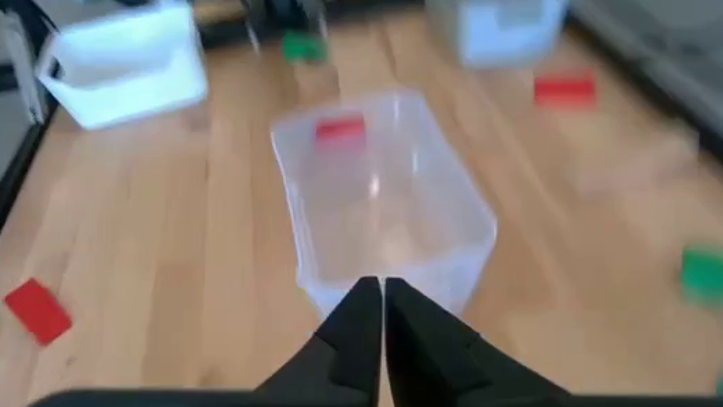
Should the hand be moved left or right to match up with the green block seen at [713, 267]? right
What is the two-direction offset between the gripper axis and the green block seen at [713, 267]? 10.5 in to the right and 3.6 in down
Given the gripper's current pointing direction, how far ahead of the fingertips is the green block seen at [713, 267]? about 8.0 in
